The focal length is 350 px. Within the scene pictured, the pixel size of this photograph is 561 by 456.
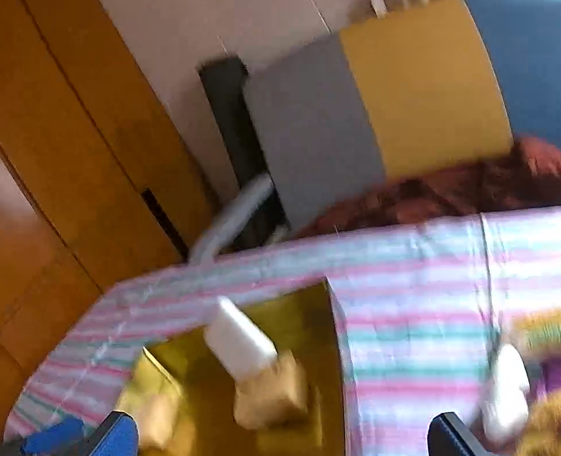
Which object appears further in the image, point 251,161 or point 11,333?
point 251,161

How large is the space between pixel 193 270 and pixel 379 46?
0.765 m

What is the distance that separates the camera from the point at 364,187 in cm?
102.8

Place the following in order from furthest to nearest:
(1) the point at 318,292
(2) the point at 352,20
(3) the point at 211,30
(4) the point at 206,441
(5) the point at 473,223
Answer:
(3) the point at 211,30, (2) the point at 352,20, (5) the point at 473,223, (1) the point at 318,292, (4) the point at 206,441

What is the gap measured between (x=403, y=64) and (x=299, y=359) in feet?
2.717

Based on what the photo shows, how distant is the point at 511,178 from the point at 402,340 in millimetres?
528

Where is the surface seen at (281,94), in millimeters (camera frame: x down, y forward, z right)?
(-425, 1060, 3)

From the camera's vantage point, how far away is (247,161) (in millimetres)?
1270

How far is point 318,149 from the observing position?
1.059 metres

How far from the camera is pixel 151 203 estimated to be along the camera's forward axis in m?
1.336

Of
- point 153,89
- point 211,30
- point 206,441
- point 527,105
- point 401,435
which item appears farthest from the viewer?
point 153,89

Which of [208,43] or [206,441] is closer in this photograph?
[206,441]

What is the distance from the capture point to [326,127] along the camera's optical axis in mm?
1020

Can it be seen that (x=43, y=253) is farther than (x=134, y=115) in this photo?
No

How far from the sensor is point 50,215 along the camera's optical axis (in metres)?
0.968

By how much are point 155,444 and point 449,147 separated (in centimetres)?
92.5

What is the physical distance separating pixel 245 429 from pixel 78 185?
1076 millimetres

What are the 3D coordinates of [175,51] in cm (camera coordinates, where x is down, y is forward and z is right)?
(-77.3, 132.7, -42.8)

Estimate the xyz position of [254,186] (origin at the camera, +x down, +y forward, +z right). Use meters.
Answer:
(-0.135, 1.130, -0.082)

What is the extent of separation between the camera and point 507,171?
0.650 meters

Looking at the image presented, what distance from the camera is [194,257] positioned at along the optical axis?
0.872m

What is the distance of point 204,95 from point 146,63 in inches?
13.12

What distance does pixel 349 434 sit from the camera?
19.9 cm
